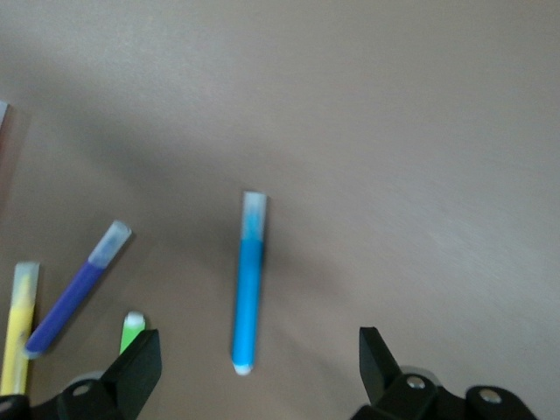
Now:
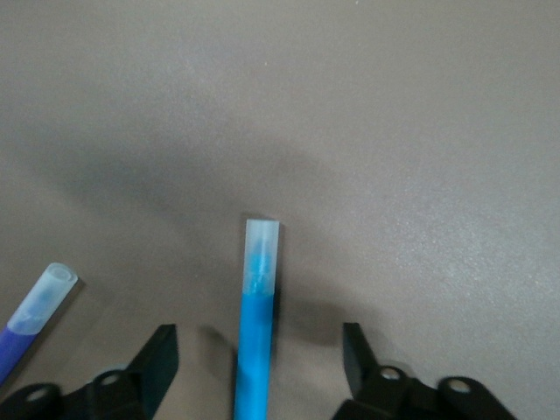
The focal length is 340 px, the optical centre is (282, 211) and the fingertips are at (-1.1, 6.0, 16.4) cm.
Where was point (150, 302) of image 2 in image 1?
[179, 249]
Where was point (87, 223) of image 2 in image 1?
[131, 191]
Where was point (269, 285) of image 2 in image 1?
[259, 237]
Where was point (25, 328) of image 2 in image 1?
[99, 263]
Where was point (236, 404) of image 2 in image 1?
[236, 328]
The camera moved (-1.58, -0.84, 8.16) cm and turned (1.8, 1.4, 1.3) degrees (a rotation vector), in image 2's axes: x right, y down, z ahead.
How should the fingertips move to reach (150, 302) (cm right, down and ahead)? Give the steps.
Match in image 1: (179, 249)
Lens distortion: small
Without the rotation = (179, 249) rotated by (-1.8, -1.4, -1.3) degrees = (170, 263)
Parallax in y = 263 - 302 = -39 px
Pixels from centre = 263 - 211 = 52 px
Depth = (focal length · move down - pixels from centre · move ahead) / parallax = (340 · (-0.84) - 52 · 8.16) / (-39) = (-285.6 - 424.32) / (-39) = -709.92 / (-39) = 18.2 cm
Right of the camera = (x - centre x) · depth / focal length = (150 - 282) · 18.2 / 340 = -7.1 cm
Down from the camera = (y - centre y) · depth / focal length = (302 - 211) · 18.2 / 340 = 4.9 cm
Offset = (right, down, depth) - fingertips = (-7.1, 4.9, 18.2) - (-1.1, 6.0, 16.4) = (-6.0, -1.1, 1.8) cm
Would closing now pinch that exact spot? no
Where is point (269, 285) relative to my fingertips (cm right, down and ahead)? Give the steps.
Match in image 1: (259, 237)
Lens distortion: small
Without the rotation = (259, 237) rotated by (-1.8, -1.4, -1.3) degrees = (251, 248)
Parallax in y = 248 - 285 = -37 px
Pixels from centre = 248 - 211 = 37 px
Depth = (focal length · move down - pixels from centre · move ahead) / parallax = (340 · (-0.84) - 37 · 8.16) / (-37) = (-285.6 - 301.92) / (-37) = -587.52 / (-37) = 15.9 cm
Right of the camera = (x - centre x) · depth / focal length = (269 - 282) · 15.9 / 340 = -0.6 cm
Down from the camera = (y - centre y) · depth / focal length = (285 - 211) · 15.9 / 340 = 3.5 cm
Offset = (right, down, depth) - fingertips = (-0.6, 3.5, 15.9) - (-1.1, 6.0, 16.4) = (0.5, -2.5, -0.5) cm
Would closing now pinch that exact spot? no
